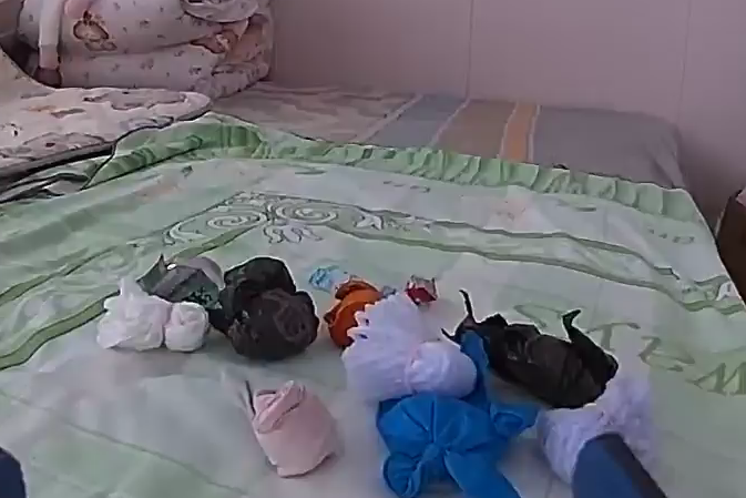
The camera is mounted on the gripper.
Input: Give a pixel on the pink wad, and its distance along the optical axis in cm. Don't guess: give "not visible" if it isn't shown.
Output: (293, 429), 35.1 centimetres
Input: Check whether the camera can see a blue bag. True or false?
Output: true
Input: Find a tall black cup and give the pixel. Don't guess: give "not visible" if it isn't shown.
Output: not visible
